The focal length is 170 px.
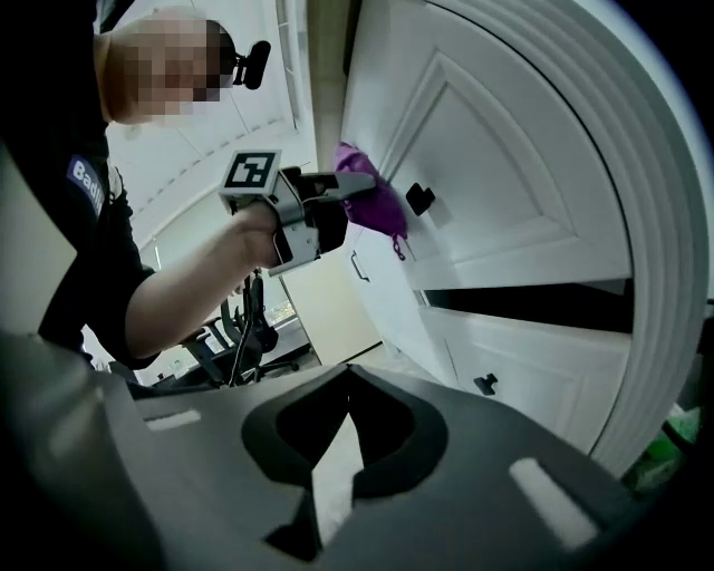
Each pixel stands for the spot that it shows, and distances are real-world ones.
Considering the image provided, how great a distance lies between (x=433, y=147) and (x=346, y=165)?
0.430 ft

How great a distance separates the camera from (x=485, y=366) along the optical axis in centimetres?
18.0

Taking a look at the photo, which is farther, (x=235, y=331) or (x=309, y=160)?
(x=309, y=160)

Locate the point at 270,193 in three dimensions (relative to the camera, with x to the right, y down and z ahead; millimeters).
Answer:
(-90, -95, 154)

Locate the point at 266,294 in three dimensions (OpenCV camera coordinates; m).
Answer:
(-1.150, 0.147, 2.005)

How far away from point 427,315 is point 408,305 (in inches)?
3.21

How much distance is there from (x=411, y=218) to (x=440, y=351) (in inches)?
10.04

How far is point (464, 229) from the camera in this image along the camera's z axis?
14.5 centimetres

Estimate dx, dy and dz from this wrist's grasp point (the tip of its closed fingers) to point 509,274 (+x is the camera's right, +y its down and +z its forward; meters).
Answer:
(0.137, -0.060, 0.007)

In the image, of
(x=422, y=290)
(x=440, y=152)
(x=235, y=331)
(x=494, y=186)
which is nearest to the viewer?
(x=494, y=186)

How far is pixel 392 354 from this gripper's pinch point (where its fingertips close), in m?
0.942

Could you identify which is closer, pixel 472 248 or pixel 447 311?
pixel 472 248

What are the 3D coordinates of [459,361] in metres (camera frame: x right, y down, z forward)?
(0.174, 0.133, 0.244)

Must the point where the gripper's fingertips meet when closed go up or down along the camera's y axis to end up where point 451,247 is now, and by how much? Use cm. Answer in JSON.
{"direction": "up", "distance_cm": 9.4}

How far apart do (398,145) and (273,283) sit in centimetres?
215.5

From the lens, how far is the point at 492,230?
4.57 inches

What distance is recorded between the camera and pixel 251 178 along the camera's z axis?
0.148 m

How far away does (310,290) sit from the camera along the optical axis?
1273mm

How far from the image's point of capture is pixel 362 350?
1211mm

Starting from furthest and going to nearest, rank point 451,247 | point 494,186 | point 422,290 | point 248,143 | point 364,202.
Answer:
point 248,143 → point 422,290 → point 364,202 → point 451,247 → point 494,186

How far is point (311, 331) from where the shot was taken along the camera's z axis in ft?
4.106

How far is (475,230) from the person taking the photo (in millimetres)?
133

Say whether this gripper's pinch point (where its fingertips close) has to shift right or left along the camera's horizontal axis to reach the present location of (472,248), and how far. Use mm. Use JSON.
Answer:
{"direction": "right", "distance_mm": 121}

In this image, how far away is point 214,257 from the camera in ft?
0.485

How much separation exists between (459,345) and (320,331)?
1.141 m

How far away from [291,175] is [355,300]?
44.29 inches

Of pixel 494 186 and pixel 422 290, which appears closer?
pixel 494 186
